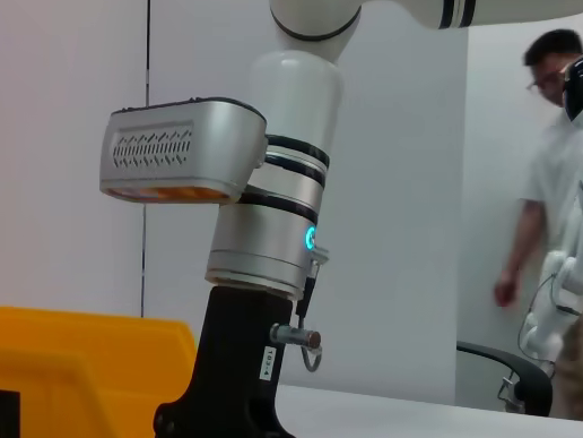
How much distance separates the camera from the person located at (x=544, y=189)?
1. 2393 mm
2. 4032 mm
1.
Which has the larger distance to the camera, the spot at (x=362, y=338) or the spot at (x=551, y=278)?
1. the spot at (x=551, y=278)
2. the spot at (x=362, y=338)
1.
the spot at (x=1, y=305) further than 270 mm from cam
1. Yes
2. No
1.
Give me the direct distance from the spot at (x=1, y=305) to the person located at (x=544, y=189).
1. 851 mm
2. 2080 mm
3. 3250 mm
4. 1331 mm
2.
Am I right that the spot at (x=241, y=48) is closer to the camera than the spot at (x=505, y=254), or not?
1. No
2. Yes
2.
Judge whether the spot at (x=339, y=212) lies more than 2000 mm away from the camera.
1. No
2. Yes
1.
I want to know how far the spot at (x=93, y=20) is from the camera.
1. 344 mm
2. 790 mm
3. 1197 mm
4. 521 mm
2.
